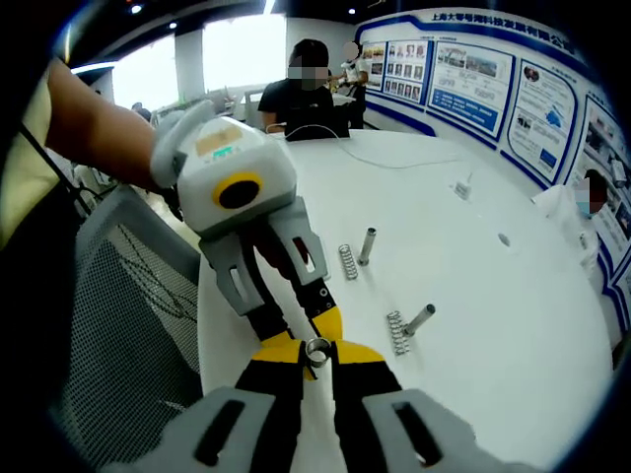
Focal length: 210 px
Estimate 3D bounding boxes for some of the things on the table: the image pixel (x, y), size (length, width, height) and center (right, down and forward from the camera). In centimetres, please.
1. silver metal rod: [409, 330]; [1.3, 1.0, 5.8]; [10.6, 9.1, 18.7] cm
2. silver metal rod: [363, 259]; [1.3, 1.0, 5.8]; [6.6, 1.7, 26.1] cm

